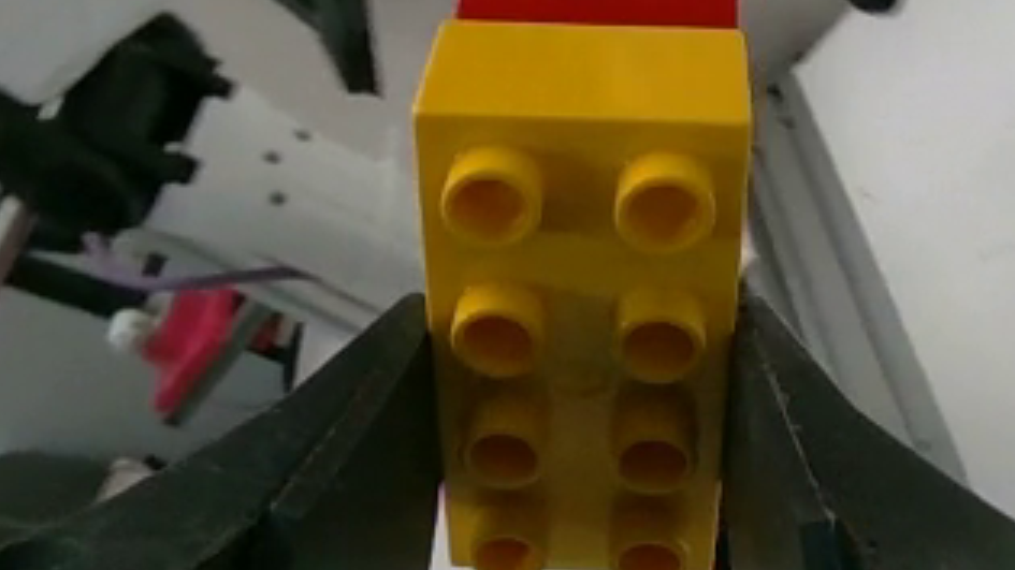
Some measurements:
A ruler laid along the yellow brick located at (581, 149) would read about 62 mm.
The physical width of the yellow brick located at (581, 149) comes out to 31 mm.
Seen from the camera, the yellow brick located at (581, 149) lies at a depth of 119 mm.
